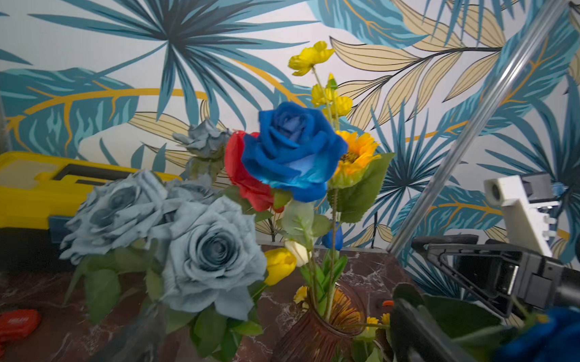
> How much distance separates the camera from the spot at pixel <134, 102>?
19.0 in
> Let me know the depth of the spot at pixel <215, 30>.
18.4 in
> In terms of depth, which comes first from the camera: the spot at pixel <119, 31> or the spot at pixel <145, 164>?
The spot at pixel <119, 31>
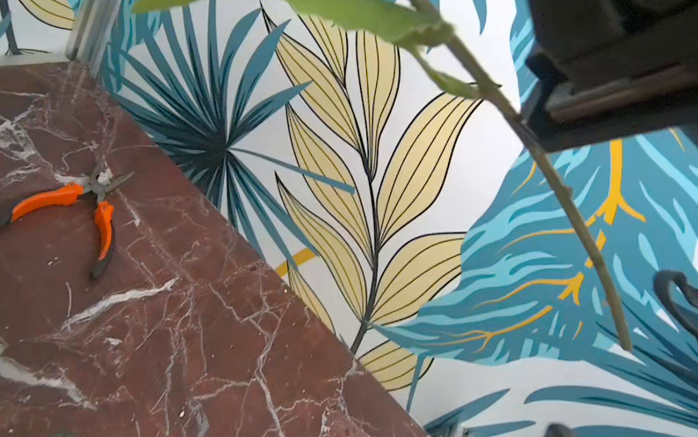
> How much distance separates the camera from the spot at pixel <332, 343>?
23.3 in
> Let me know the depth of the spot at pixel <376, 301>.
24.7 in
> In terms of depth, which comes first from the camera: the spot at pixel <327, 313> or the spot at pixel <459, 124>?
The spot at pixel <459, 124>
